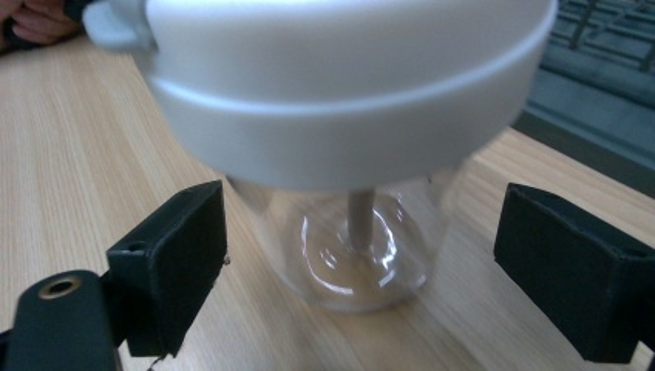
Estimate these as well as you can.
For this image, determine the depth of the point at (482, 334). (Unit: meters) Its depth is about 0.117 meters.
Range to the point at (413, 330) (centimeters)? 12.0 centimeters.
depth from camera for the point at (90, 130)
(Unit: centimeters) Somewhere near 22.2 centimeters.
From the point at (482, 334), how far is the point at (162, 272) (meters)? Approximately 0.107 meters.
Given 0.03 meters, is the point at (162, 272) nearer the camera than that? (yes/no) no
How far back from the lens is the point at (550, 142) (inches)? Roughly 6.7 inches from the viewpoint.
